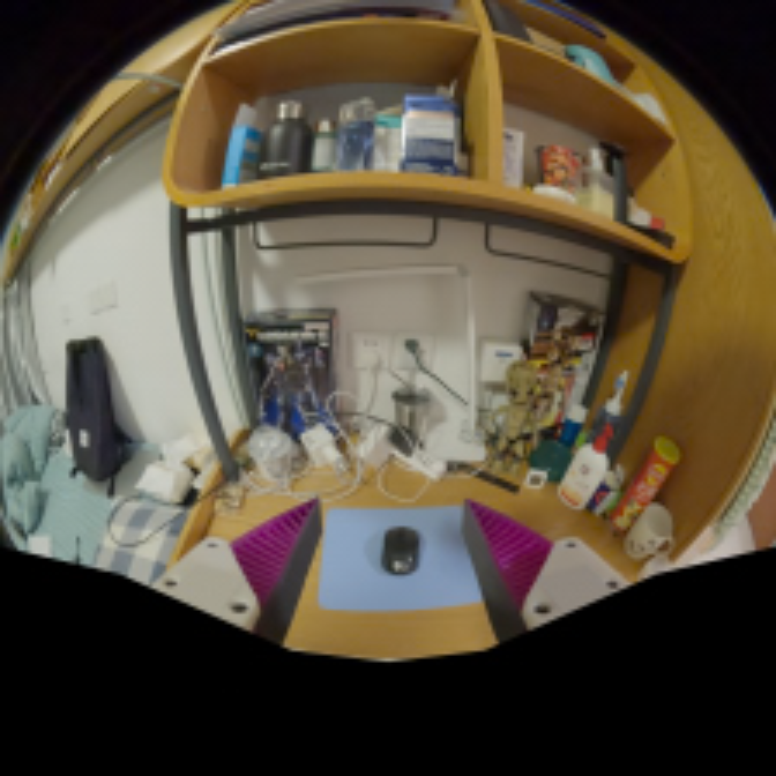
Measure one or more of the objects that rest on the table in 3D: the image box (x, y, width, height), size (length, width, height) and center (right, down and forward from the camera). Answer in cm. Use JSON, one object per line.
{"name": "white power adapter", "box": [357, 426, 34, 42], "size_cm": [7.6, 3.1, 9.5], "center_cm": [-3.1, 13.6, 63.3]}
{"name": "white power adapter", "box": [301, 423, 45, 48], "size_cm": [11.1, 5.9, 6.3], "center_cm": [-14.0, 14.5, 64.6]}

